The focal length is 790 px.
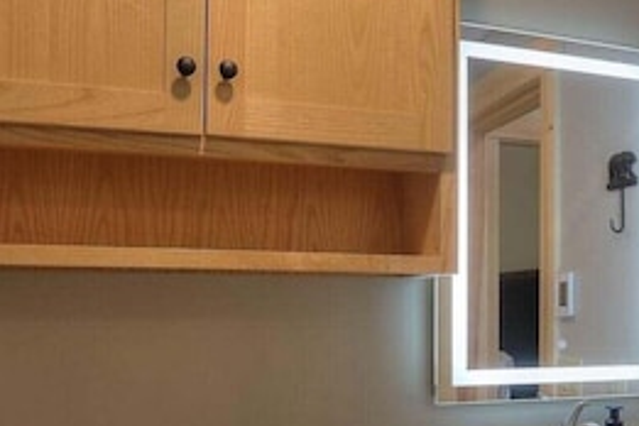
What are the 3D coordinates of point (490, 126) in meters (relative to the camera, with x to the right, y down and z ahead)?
(0.39, -0.19, 1.76)

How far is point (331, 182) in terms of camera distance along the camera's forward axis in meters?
1.62

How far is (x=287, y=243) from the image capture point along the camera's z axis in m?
1.59

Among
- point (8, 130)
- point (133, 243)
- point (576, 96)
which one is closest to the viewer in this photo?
point (8, 130)

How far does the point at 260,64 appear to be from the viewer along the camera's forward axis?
1364 mm

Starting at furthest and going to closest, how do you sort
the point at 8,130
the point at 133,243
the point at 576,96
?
the point at 576,96, the point at 133,243, the point at 8,130

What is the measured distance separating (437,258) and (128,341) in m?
0.60

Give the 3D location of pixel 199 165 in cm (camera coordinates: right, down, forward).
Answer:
(-22, -8, 157)

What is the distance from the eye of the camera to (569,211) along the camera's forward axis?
5.93 feet

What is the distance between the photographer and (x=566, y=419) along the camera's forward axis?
1.71 meters

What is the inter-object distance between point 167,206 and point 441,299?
580mm

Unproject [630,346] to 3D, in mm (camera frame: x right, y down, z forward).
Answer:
(742, 315, 1786)

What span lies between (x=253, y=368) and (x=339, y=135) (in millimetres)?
507

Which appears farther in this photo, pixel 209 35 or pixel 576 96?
pixel 576 96

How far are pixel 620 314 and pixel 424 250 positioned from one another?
0.63m

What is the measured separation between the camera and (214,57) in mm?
1343

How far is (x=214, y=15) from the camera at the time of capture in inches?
53.2

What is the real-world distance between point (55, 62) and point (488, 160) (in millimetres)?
899

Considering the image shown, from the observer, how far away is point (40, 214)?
4.88 feet

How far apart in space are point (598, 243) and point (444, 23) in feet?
2.28

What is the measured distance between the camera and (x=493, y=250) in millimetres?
1724

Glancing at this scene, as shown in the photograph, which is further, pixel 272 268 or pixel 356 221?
pixel 356 221

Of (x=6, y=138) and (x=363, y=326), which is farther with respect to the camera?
(x=363, y=326)
